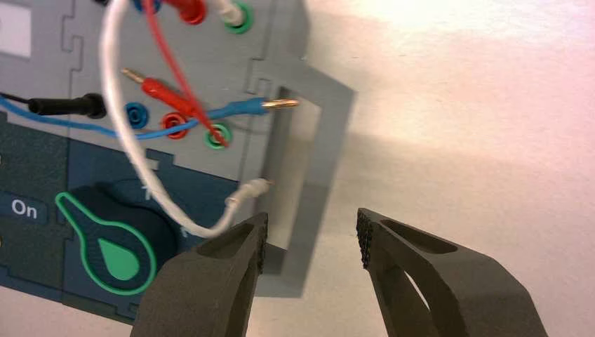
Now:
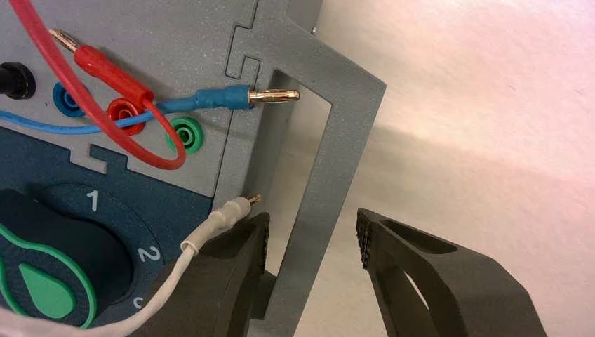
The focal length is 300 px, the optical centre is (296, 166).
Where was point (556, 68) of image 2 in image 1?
[369, 35]
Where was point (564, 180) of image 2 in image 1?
[399, 120]
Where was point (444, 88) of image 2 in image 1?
hidden
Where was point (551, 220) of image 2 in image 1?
[400, 154]
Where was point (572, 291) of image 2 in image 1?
[431, 212]
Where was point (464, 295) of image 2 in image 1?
on the gripper
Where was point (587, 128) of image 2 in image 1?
[403, 77]
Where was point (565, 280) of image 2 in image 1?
[423, 203]
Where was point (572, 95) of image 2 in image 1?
[386, 53]
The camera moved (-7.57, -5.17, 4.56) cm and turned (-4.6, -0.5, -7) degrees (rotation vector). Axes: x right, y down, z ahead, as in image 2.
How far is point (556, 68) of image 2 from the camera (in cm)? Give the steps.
In image 1: (369, 35)
Lens distortion: small
Without the rotation = (369, 35) rotated by (4.6, 0.5, 7) degrees = (392, 16)
Disparity in x = 392 - 556 = -164 px
Pixels from centre = 392 - 296 = 96 px
Depth = (focal length × move right - pixels from centre × move ahead) / disparity = (300 × (-7.57) - 96 × 4.56) / (-164) = (-2271 - 437.76) / (-164) = -2708.76 / (-164) = 16.5 cm
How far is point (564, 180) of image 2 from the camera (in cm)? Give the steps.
In image 1: (399, 120)
Lens distortion: small
Without the rotation = (399, 120) rotated by (4.6, 0.5, 7) degrees = (410, 108)
Disparity in x = 410 - 564 = -154 px
Pixels from centre = 410 - 296 = 114 px
Depth = (focal length × move right - pixels from centre × move ahead) / disparity = (300 × (-7.57) - 114 × 4.56) / (-154) = (-2271 - 519.84) / (-154) = -2790.84 / (-154) = 18.1 cm
